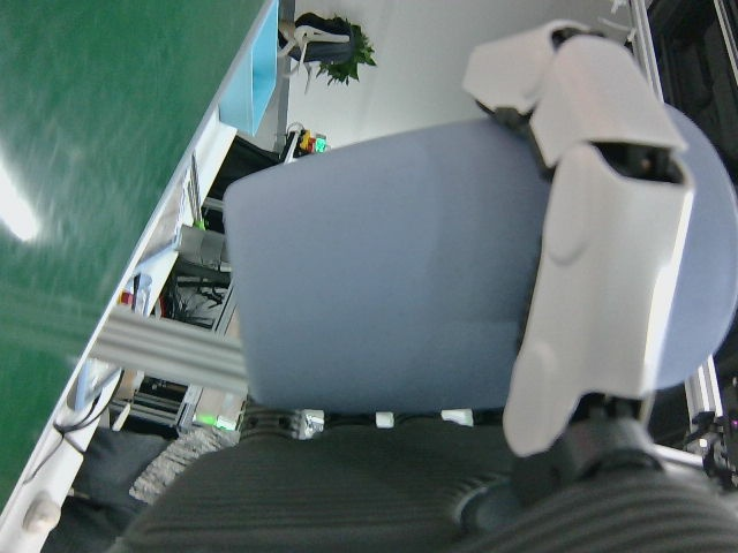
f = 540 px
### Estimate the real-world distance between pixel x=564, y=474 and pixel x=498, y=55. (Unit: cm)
Around 9.8 centimetres.

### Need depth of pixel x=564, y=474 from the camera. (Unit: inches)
The depth is 3.5 inches.

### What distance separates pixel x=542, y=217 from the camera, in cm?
The camera is 12.7 centimetres from pixel x=542, y=217.

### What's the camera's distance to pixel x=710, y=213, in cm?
Estimated at 16.8 centimetres.

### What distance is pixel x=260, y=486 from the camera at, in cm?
Depth: 11.1 centimetres.

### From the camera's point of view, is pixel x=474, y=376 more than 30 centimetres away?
No.

